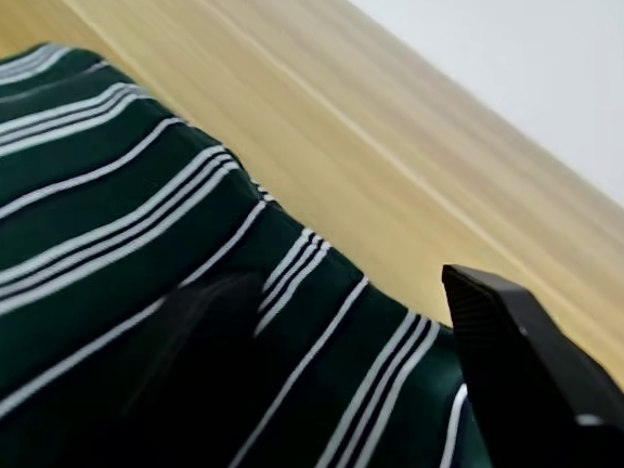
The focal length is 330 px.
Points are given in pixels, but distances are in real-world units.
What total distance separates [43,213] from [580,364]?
14.9 cm

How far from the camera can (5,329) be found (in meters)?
0.10

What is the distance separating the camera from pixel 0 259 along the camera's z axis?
0.341ft

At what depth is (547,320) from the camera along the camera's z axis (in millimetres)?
61

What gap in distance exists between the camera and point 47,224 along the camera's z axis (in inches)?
4.33

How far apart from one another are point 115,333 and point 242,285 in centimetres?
4.8

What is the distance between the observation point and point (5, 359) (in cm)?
9.3

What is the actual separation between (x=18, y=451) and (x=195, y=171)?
0.321 ft

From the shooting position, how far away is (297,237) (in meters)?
0.13

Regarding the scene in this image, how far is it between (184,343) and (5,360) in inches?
2.87

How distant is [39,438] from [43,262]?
2.03 inches

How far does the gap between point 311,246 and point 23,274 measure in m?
0.09

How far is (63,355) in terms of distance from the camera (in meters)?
0.10

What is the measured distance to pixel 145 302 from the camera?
0.348 feet

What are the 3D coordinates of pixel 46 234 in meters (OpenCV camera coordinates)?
(-0.087, 0.000, 0.109)

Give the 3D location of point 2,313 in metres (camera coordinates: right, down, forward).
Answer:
(-0.092, 0.024, 0.098)

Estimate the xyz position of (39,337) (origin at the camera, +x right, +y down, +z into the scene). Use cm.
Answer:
(-8.2, 3.1, 9.8)

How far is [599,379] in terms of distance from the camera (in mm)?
53
